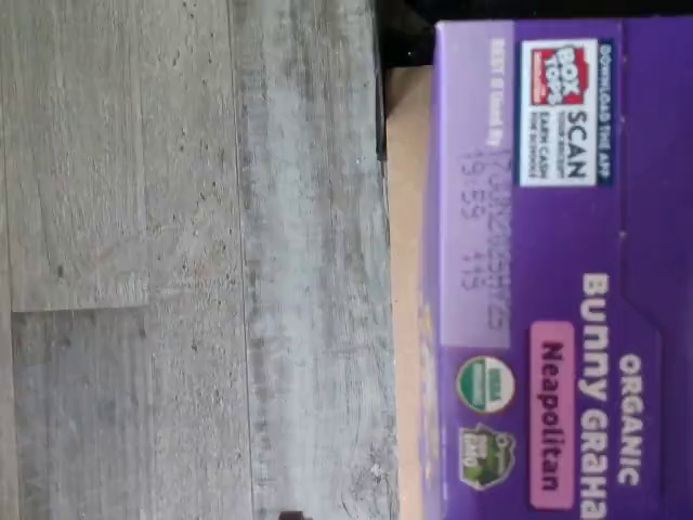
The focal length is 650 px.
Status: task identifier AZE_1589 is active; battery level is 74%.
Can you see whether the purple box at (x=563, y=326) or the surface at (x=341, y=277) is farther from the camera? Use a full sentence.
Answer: Of the purple box at (x=563, y=326) and the surface at (x=341, y=277), the camera is farther from the surface at (x=341, y=277).
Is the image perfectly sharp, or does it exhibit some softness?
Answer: The image exhibits some softness, and the smaller printed text is slightly blurred.
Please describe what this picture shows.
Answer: The picture shows a purple box of organic Neapolitan bunny grahams, turned sideways on the right, beside a grey wood-grain surface on the left.
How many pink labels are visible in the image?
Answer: There is one pink label visible.
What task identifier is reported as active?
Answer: The active task identifier is AZE_1589.
